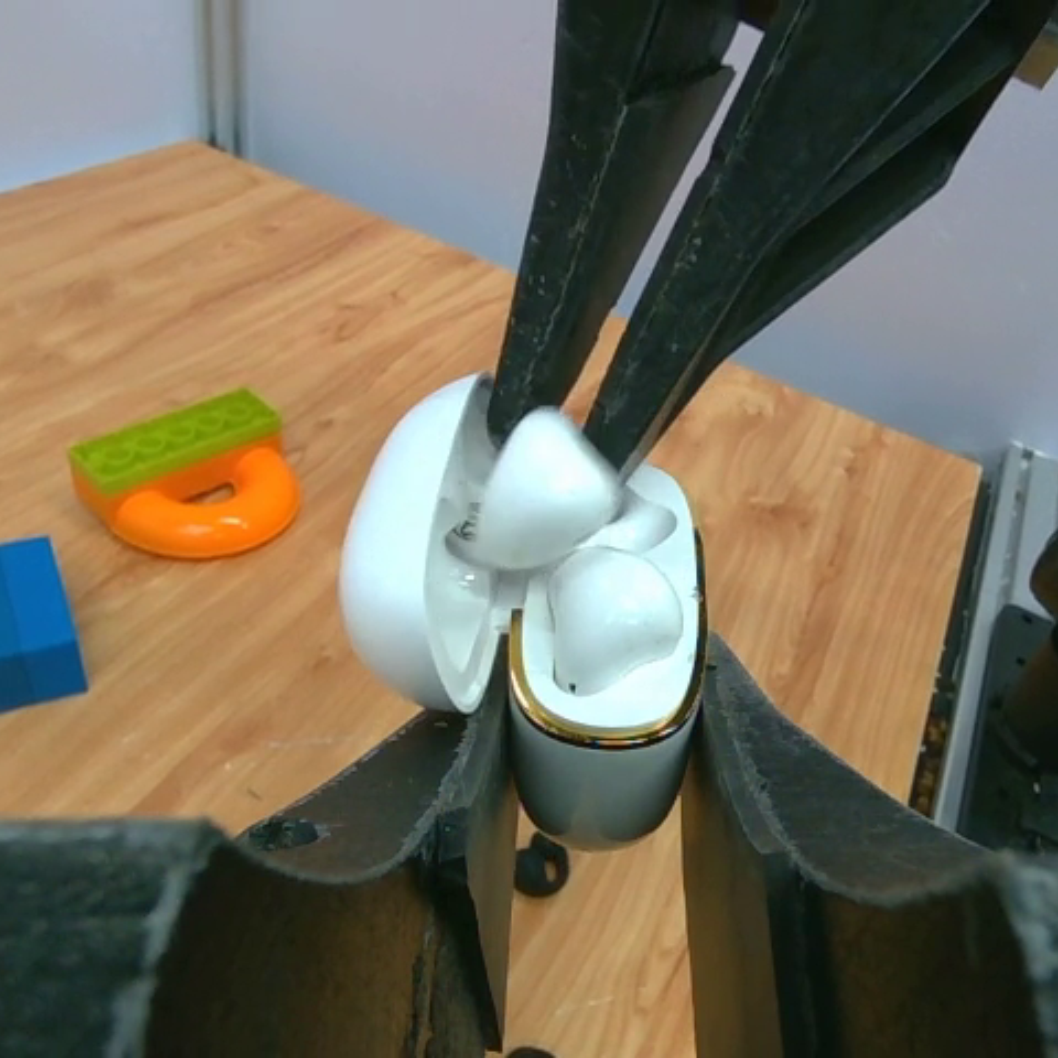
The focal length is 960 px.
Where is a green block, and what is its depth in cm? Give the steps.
Pixel: (168, 441)
Edge pixels: (82, 474), (272, 407)
Size in pixels = sqrt((272 - 82)^2 + (474 - 407)^2) = 201 px
Actual size: about 9.6 cm
Depth = focal length * actual size / size in pixels = 960 * 9.6 / 201 = 45.9 cm
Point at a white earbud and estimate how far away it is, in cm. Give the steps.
Pixel: (616, 607)
Edge pixels: (610, 549), (621, 676)
Size in pixels = sqrt((621 - 610)^2 + (676 - 549)^2) = 127 px
Actual size: about 1.5 cm
Depth = focal length * actual size / size in pixels = 960 * 1.5 / 127 = 11.3 cm
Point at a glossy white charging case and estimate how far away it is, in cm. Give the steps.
Pixel: (433, 607)
Edge pixels: (353, 519), (697, 702)
Size in pixels = sqrt((697 - 353)^2 + (702 - 519)^2) = 390 px
Actual size: about 4.2 cm
Depth = focal length * actual size / size in pixels = 960 * 4.2 / 390 = 10.3 cm
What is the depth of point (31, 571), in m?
0.38
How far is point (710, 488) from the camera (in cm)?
58.9
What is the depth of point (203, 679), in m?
0.40
